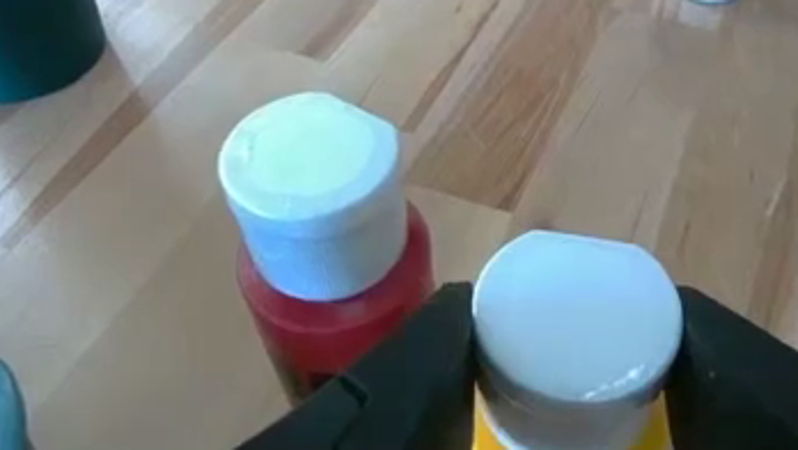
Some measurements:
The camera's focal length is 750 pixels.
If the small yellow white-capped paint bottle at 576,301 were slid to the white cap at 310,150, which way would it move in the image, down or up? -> up
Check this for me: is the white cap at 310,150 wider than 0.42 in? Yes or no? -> yes
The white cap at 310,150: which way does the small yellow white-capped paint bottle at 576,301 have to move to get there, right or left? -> left
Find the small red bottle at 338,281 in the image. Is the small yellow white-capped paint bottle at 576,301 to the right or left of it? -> right
